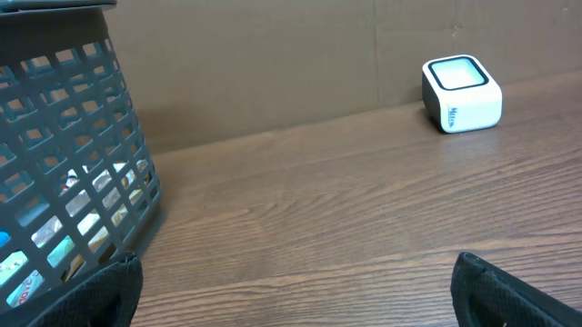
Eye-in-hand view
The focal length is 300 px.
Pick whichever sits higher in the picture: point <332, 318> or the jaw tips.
The jaw tips.
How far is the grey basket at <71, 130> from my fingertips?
27.1 centimeters.
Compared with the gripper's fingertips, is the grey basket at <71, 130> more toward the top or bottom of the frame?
Top.
